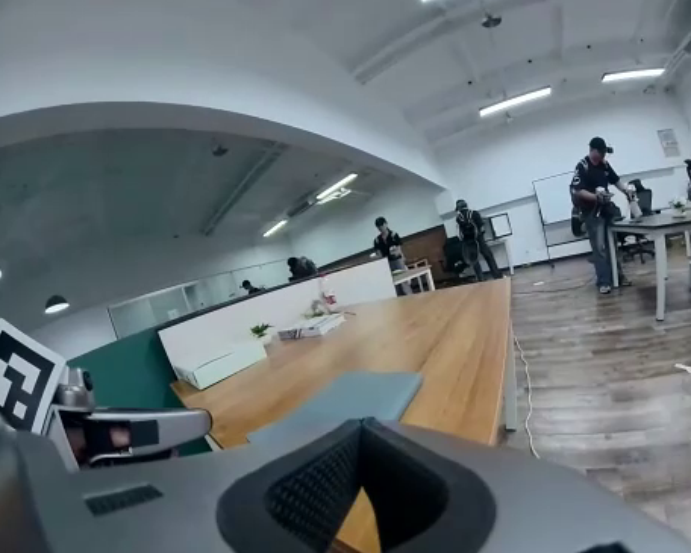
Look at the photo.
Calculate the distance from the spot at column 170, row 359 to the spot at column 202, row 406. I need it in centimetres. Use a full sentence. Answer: The vector from the spot at column 170, row 359 to the spot at column 202, row 406 has a length of 46.4 centimetres.
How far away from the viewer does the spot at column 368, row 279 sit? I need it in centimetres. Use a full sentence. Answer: Seen from the camera, the spot at column 368, row 279 lies at a depth of 174.1 centimetres.
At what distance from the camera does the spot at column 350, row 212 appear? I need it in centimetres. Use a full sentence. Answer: The camera sees the spot at column 350, row 212 at a depth of 594.7 centimetres.
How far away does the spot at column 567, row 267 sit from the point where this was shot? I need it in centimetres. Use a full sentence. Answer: The camera is separated from the spot at column 567, row 267 by 306.3 centimetres.
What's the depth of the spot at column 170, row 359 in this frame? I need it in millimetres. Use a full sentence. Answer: Along the camera's viewing axis, the spot at column 170, row 359 is 738 millimetres out.
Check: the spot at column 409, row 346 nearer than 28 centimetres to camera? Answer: no
